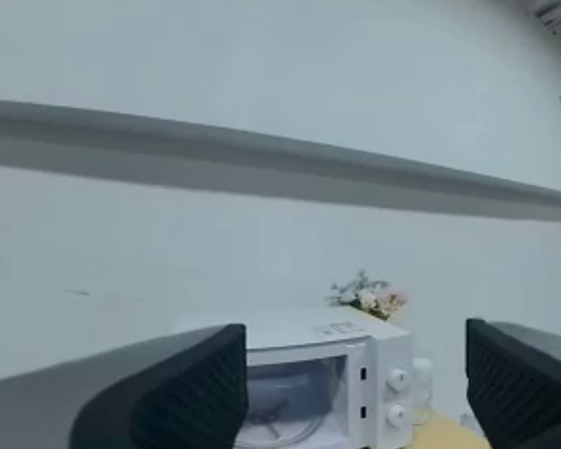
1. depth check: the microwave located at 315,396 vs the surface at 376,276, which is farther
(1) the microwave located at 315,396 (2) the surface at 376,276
(2)
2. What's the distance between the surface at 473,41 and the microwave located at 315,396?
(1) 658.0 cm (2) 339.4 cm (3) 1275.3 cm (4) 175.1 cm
(4)
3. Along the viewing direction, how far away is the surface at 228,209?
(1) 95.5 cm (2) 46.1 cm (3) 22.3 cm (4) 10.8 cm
(1)
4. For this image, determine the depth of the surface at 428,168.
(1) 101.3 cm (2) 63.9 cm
(1)
